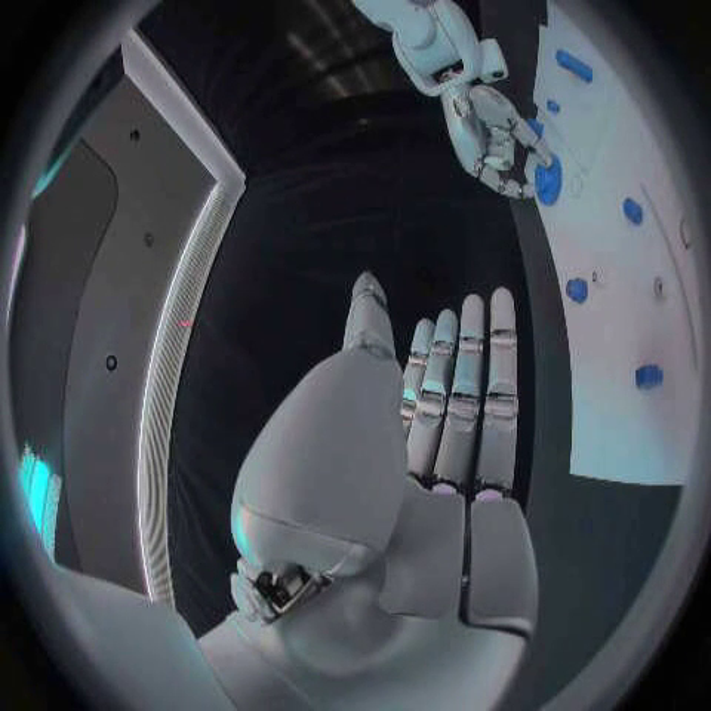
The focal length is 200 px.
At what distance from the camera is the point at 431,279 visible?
2.046ft

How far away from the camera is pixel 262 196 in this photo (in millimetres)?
1089

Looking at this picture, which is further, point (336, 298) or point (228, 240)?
point (228, 240)

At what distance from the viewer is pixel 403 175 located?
0.769m

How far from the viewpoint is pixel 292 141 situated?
1029mm

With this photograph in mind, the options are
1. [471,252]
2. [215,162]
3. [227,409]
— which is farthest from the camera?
[215,162]

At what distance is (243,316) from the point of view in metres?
0.853

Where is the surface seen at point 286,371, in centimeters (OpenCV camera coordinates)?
(-26.5, 4.4, 71.1)

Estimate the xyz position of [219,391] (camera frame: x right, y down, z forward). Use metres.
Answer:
(-0.649, 0.134, 0.803)

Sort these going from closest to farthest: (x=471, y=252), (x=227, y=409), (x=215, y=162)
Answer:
(x=471, y=252)
(x=227, y=409)
(x=215, y=162)

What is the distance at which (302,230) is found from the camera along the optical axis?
864 mm

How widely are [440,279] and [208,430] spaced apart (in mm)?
1122

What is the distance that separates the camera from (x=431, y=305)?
604mm

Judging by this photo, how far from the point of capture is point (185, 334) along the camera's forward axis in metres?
0.975

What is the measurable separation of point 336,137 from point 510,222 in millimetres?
1081

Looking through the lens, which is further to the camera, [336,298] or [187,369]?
[187,369]

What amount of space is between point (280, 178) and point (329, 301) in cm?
95.8

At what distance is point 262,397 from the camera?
0.718m

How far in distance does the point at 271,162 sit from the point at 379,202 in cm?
103.9

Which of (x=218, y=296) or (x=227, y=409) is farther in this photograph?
(x=218, y=296)

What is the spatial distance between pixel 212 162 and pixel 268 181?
479 mm

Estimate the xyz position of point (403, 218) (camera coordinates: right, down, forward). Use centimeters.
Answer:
(17.8, -43.6, 71.3)

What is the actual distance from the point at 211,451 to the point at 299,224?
97.4 centimetres
